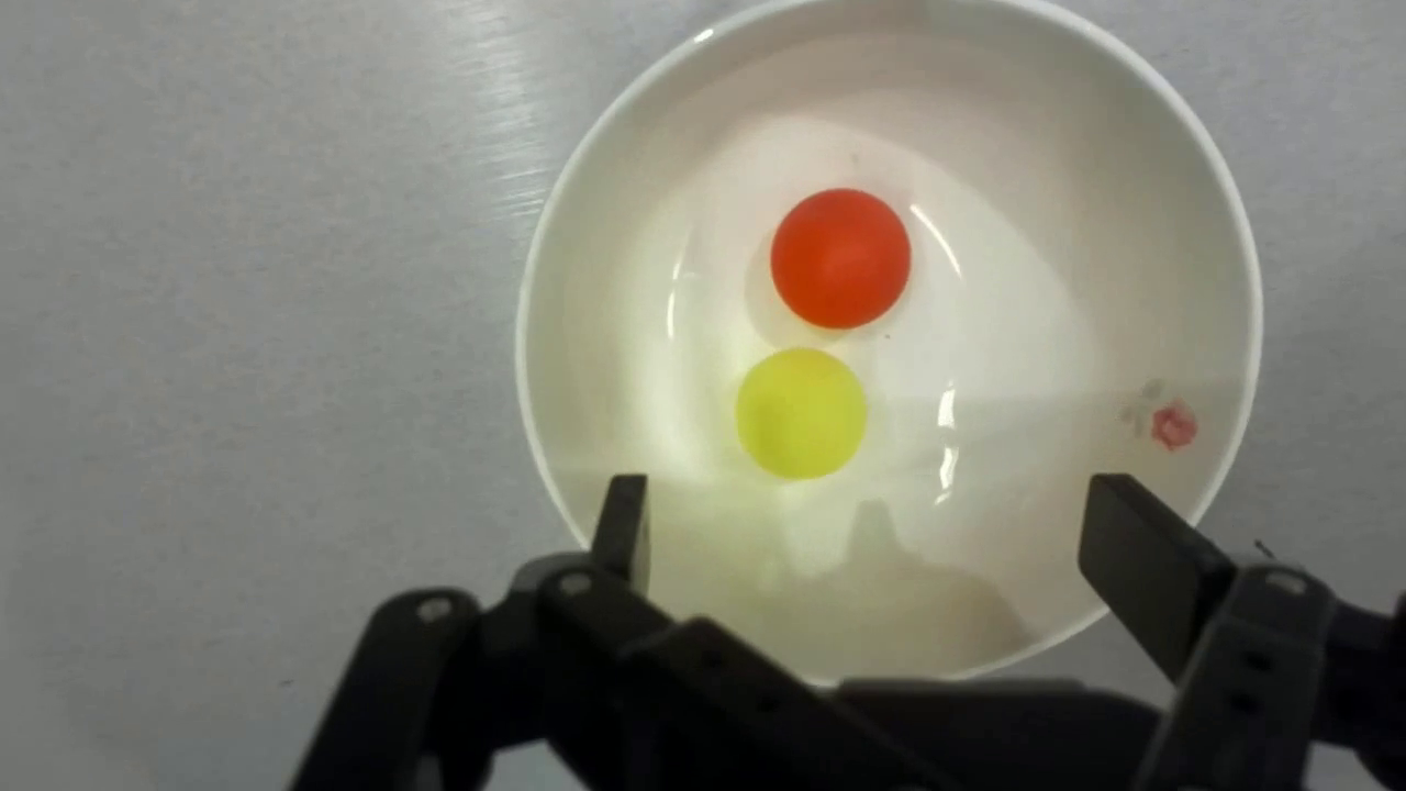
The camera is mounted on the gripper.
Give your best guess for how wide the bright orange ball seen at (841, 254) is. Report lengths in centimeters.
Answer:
Looks like 3.9 centimeters.
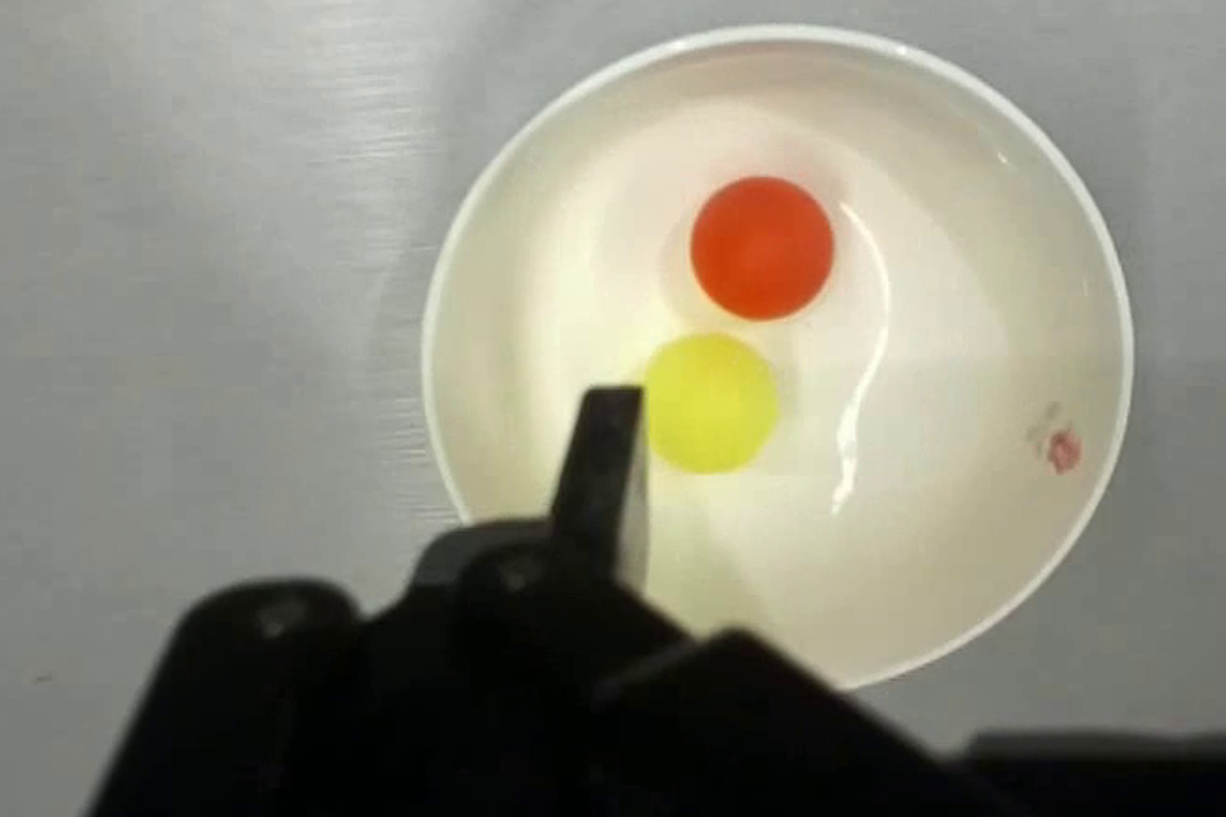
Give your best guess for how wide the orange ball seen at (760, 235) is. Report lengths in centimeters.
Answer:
Looks like 3.9 centimeters.
